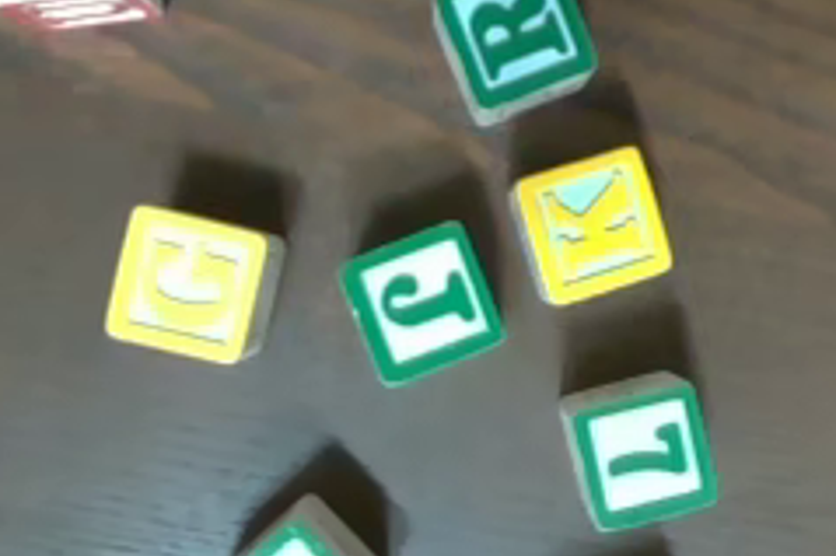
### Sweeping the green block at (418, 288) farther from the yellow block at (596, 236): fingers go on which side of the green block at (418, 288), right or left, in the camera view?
right

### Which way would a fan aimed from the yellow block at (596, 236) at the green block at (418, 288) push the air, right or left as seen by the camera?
left

